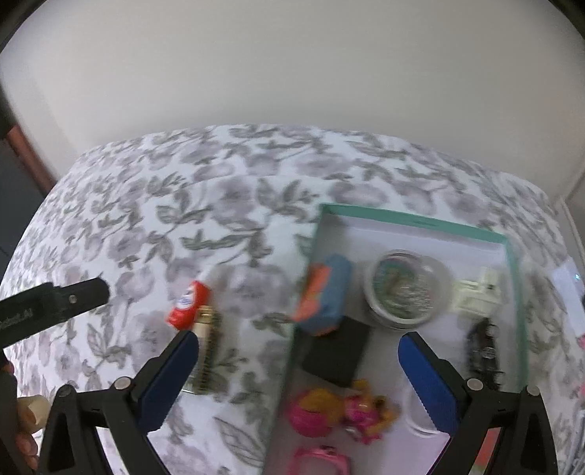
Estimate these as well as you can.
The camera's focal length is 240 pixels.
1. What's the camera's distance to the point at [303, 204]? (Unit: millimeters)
285 mm
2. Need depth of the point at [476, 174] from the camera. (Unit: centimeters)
30.5 cm
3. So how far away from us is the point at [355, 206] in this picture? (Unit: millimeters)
239 mm
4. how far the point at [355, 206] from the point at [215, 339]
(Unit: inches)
7.4 in
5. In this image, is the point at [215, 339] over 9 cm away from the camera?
yes
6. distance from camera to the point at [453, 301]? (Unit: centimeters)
19.3 cm
